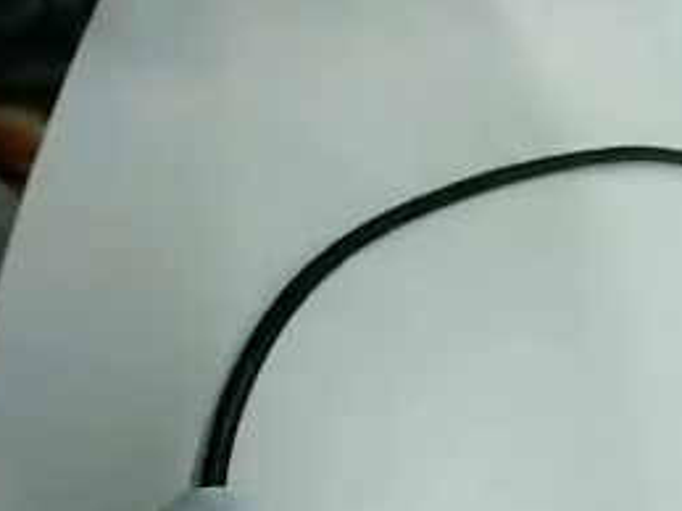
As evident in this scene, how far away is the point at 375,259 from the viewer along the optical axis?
0.170 m

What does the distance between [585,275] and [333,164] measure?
94mm

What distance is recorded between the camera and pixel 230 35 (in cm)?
22.9

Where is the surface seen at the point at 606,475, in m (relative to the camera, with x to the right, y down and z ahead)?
(0.081, 0.059, 0.141)

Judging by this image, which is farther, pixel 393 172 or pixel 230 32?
pixel 230 32

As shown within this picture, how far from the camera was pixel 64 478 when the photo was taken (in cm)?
12.2

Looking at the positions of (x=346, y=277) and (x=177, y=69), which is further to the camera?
(x=177, y=69)

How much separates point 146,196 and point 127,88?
0.060 meters

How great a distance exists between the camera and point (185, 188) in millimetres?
179

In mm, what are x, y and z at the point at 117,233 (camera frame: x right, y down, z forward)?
(-70, -8, 166)

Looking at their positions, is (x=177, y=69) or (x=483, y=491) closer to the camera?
(x=483, y=491)

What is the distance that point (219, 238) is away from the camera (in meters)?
0.169

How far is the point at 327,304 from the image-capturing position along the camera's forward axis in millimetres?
160

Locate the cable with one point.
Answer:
[509, 177]

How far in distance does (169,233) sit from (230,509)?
9.1cm

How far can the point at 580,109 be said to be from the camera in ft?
0.747

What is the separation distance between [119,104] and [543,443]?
189 millimetres

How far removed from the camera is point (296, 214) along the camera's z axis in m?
0.177
